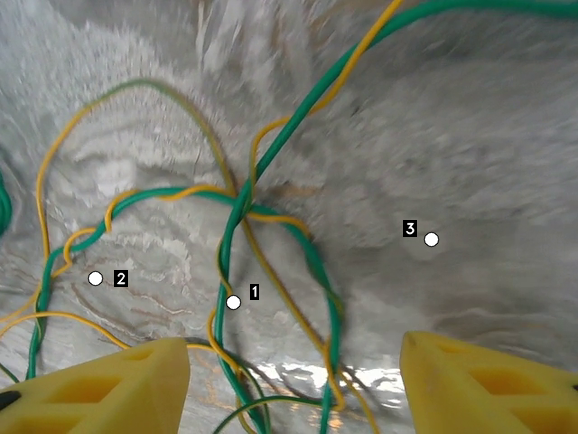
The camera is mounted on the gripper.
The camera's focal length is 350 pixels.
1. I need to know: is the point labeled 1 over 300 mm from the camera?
no
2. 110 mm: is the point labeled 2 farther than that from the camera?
yes
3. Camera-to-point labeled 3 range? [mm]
~101 mm
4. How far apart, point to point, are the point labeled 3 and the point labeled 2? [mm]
~145 mm
